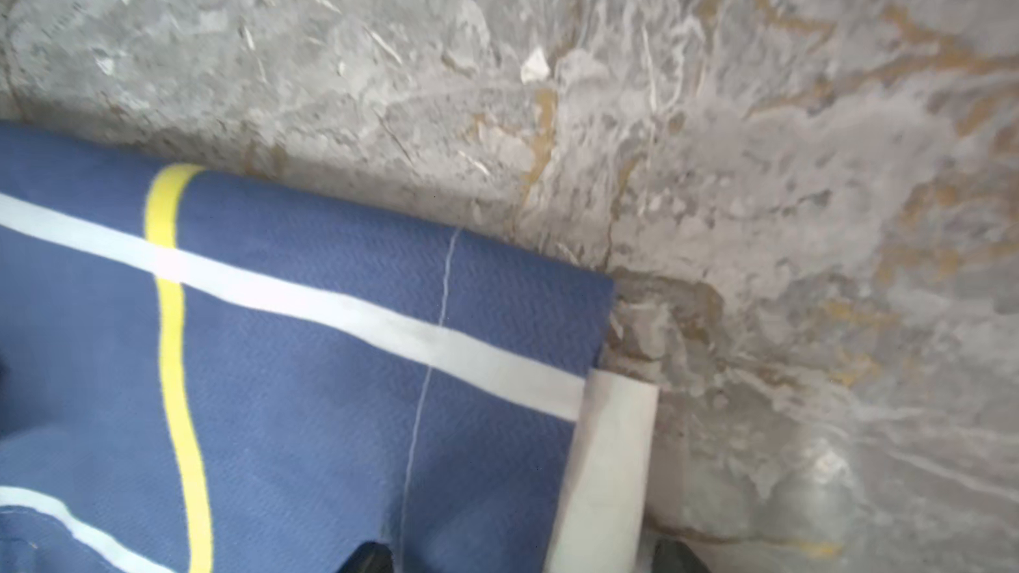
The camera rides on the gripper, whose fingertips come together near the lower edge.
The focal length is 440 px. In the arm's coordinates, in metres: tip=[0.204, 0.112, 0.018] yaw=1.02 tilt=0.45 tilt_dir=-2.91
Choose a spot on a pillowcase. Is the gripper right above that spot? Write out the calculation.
Pillowcase: pixel (297, 405)
Spot straight below the gripper: (535, 566)
Offset right in the image ≈ -0.058 m
Offset up in the image ≈ 0.029 m
Image right, in the arm's axes = (cos(yaw), sin(yaw)) = (cos(1.02), sin(1.02)) = (0.523, 0.852)
Image up, in the arm's axes = (-sin(yaw), cos(yaw)) = (-0.852, 0.523)
Move = offset right × image right + offset up × image up = -0.058 × (0.523, 0.852) + 0.029 × (-0.852, 0.523) = (-0.055, -0.034) m
New position = tip + move = (0.204, 0.112) + (-0.055, -0.034) = (0.149, 0.078) m
Length of the move = √((-0.055)² + (-0.034)²) = 0.065 m
Lined up (within 0.02 m)? 0.065 ≥ 0.02, so no
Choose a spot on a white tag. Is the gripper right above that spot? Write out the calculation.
White tag: pixel (607, 470)
Spot straight below the gripper: (535, 566)
Offset right in the image ≈ 0.014 m
Offset up in the image ≈ 0.021 m
Image right, in the arm's axes = (cos(yaw), sin(yaw)) = (cos(1.02), sin(1.02)) = (0.523, 0.852)
Image up, in the arm's axes = (-sin(yaw), cos(yaw)) = (-0.852, 0.523)
Move = offset right × image right + offset up × image up = 0.014 × (0.523, 0.852) + 0.021 × (-0.852, 0.523) = (-0.011, 0.023) m
New position = tip + move = (0.204, 0.112) + (-0.011, 0.023) = (0.193, 0.135) m
Length of the move = √((-0.011)² + 0.023²) = 0.025 m
Lined up (within 0.02 m)? 0.025 ≥ 0.02, so no
